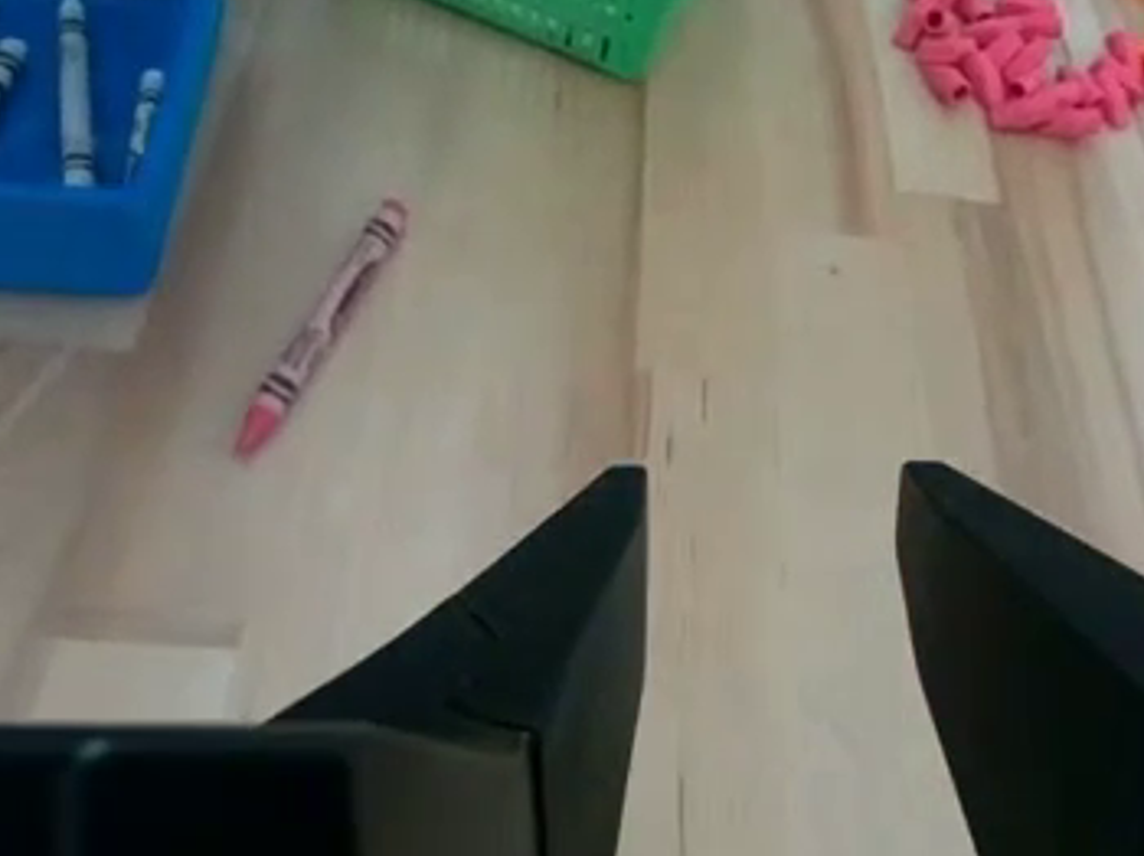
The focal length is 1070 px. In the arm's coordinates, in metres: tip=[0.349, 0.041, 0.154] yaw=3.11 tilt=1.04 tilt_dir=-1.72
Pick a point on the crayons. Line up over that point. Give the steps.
Crayons: at (321, 331)
Where the gripper would land: (583, 853)
Offset right in the image ≈ -0.083 m
Offset up in the image ≈ 0.126 m
Image right, in the arm's axes = (cos(yaw), sin(yaw)) = (cos(3.11), sin(3.11)) = (-1.000, 0.032)
Image up, in the arm's axes = (-sin(yaw), cos(yaw)) = (-0.032, -1.000)
Move = offset right · image right + offset up · image up = -0.083 · (-1.000, 0.032) + 0.126 · (-0.032, -1.000) = (0.079, -0.129) m
Target = tip + move = (0.349, 0.041) + (0.079, -0.129) = (0.428, -0.088) m
Distance to move = √(0.079² + (-0.129)²) = 0.151 m
Lined up before moving (within 0.02 m)? 0.151 ≥ 0.02, so no
